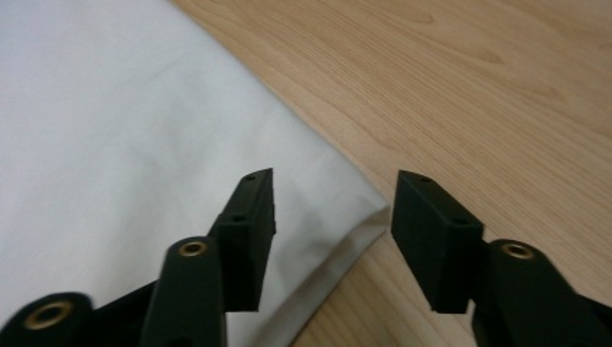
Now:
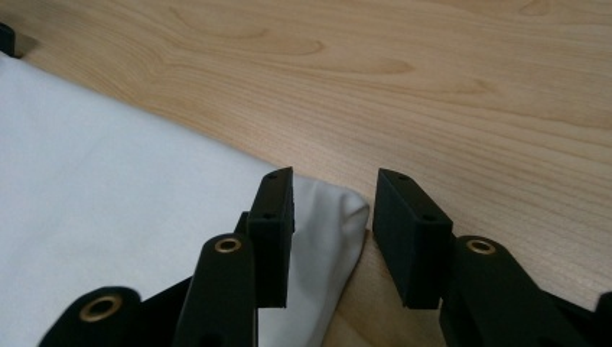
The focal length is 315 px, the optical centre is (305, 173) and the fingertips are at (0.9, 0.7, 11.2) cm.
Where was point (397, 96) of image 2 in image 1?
[485, 78]
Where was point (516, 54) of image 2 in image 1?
[586, 78]
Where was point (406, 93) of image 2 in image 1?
[493, 78]
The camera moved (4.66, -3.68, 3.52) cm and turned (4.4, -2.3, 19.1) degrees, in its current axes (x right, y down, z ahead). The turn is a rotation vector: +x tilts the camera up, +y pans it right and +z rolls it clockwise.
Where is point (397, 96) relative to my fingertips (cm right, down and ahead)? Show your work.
Match in image 1: (485, 78)
Lens distortion: small
Corrected for the turn = (485, 78) rotated by (-4.4, 2.3, -19.1) degrees = (460, 47)
Parallax in x = 460 - 397 = 63 px
Pixels from centre = 460 - 305 = 155 px
Depth = (focal length · move right - pixels from centre · move ahead) / parallax = (315 · 4.66 - 155 · 3.52) / 63 = (1467.9 - 545.6) / 63 = 922.3 / 63 = 14.6 cm
Right of the camera = (x - centre x) · depth / focal length = (397 - 305) · 14.6 / 315 = 4.3 cm
Down from the camera = (y - centre y) · depth / focal length = (96 - 173) · 14.6 / 315 = -3.6 cm
Offset = (right, down, depth) - fingertips = (4.3, -3.6, 14.6) - (0.9, 0.7, 11.2) = (3.4, -4.3, 3.4) cm
Between the fingers? no
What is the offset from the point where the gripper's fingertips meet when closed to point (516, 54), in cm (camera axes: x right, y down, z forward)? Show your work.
Match in image 1: (586, 78)
Lens distortion: small
Corrected for the turn = (586, 78) rotated by (-4.4, 2.3, -19.1) degrees = (557, 12)
Parallax in y = 12 - 54 = -42 px
Pixels from centre = 12 - 173 = -161 px
Depth = (focal length · move down - pixels from centre · move ahead) / parallax = (315 · (-3.68) - (-161) · 3.52) / (-42) = (-1159.2 - (-566.72)) / (-42) = -592.48 / (-42) = 14.1 cm
Right of the camera = (x - centre x) · depth / focal length = (516 - 305) · 14.1 / 315 = 9.4 cm
Down from the camera = (y - centre y) · depth / focal length = (54 - 173) · 14.1 / 315 = -5.3 cm
Offset = (right, down, depth) - fingertips = (9.4, -5.3, 14.1) - (0.9, 0.7, 11.2) = (8.5, -6.0, 2.9) cm
Between the fingers? no
